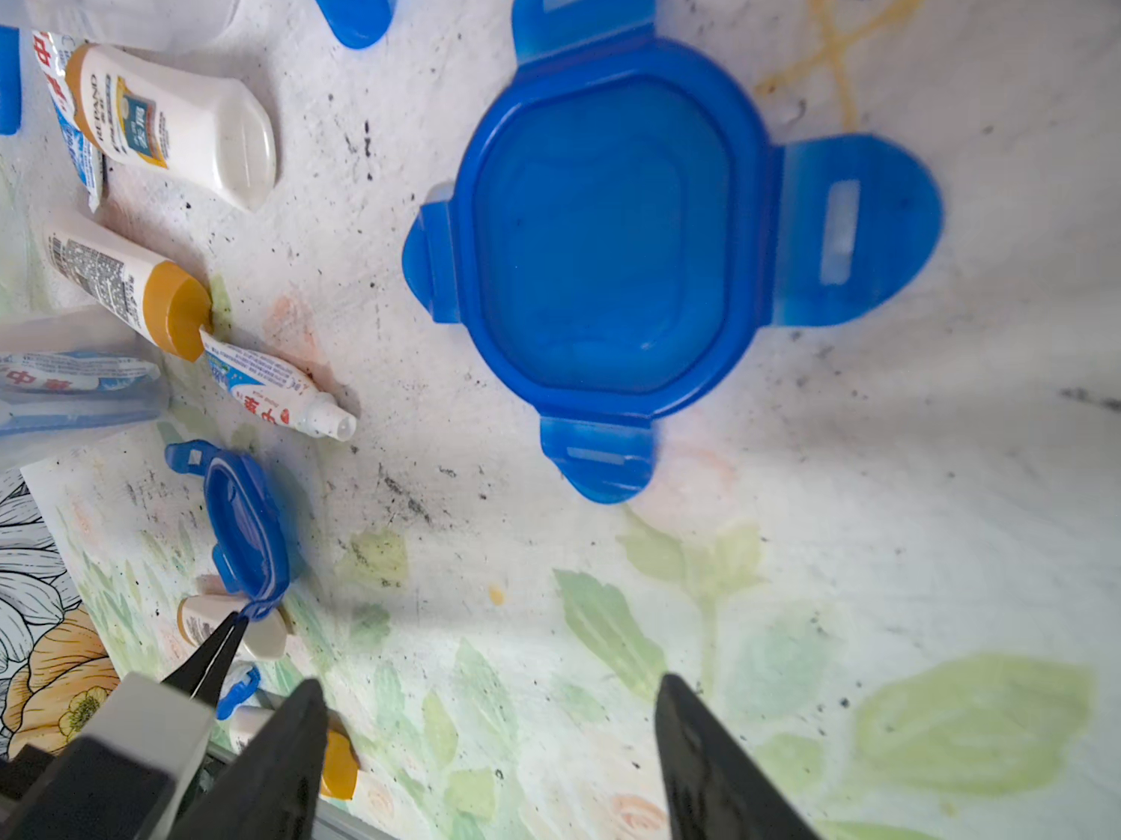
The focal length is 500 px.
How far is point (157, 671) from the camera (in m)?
0.547
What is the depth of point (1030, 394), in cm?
9.5
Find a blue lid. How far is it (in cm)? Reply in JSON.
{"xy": [633, 233], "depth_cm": 12.3}
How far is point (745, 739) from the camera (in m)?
0.154
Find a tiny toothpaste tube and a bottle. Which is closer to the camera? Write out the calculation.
Tiny toothpaste tube: pixel (269, 385), depth ≈ 22.2 cm
Bottle: pixel (183, 123), depth ≈ 17.6 cm
Comparison: 17.6 < 22.2
Closer: bottle
